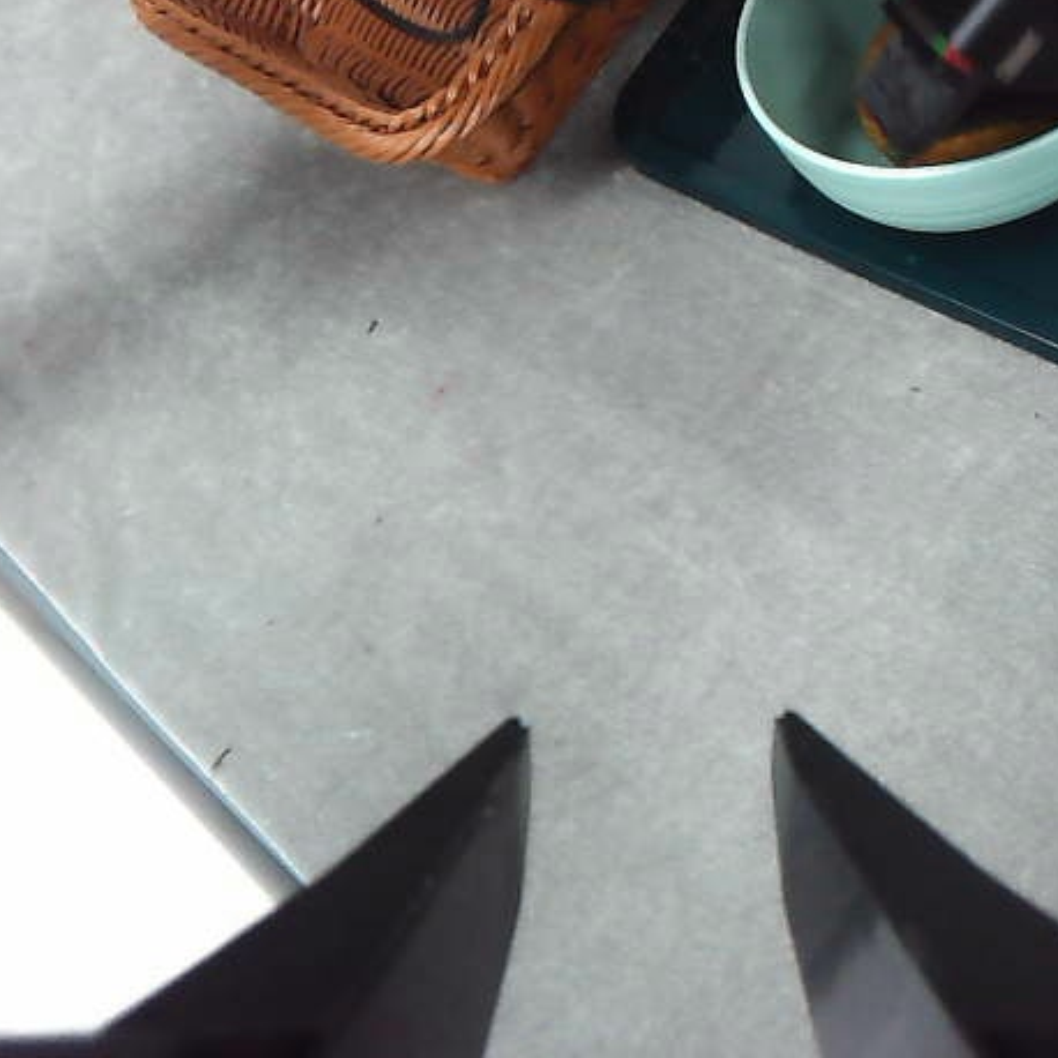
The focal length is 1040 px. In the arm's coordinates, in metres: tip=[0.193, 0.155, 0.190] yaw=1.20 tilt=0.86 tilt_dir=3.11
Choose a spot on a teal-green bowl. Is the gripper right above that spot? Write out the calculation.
Teal-green bowl: pixel (809, 17)
Going straight down, the gripper lands at: (881, 872)
Offset right in the picture ≈ 0.008 m, ignoring height (the point only appears left of the landing spot because of the viewpoint)
Offset up in the picture ≈ 0.233 m
Picture right, in the arm's axes = (cos(yaw), sin(yaw)) = (cos(1.20), sin(1.20)) = (0.362, 0.932)
Picture up, in the arm's axes = (-sin(yaw), cos(yaw)) = (-0.932, 0.362)
Move = offset right × picture right + offset up × picture up = 0.008 × (0.362, 0.932) + 0.233 × (-0.932, 0.362) = (-0.214, 0.092) m
New position = tip + move = (0.193, 0.155) + (-0.214, 0.092) = (-0.021, 0.247) m
Distance to move = √((-0.214)² + 0.092²) = 0.233 m
Lined up (within 0.02 m)? 0.233 ≥ 0.02, so no
